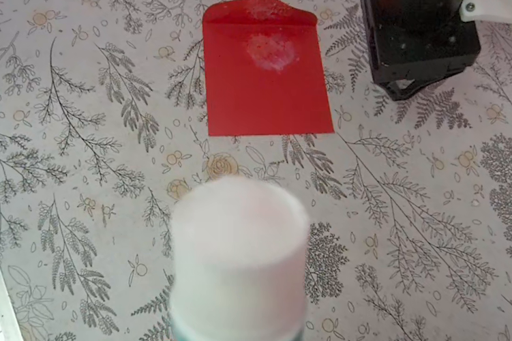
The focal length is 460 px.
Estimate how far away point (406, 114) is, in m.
0.40
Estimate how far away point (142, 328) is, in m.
0.31
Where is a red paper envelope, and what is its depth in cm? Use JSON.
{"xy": [264, 71], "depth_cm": 39.7}
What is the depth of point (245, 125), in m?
0.38
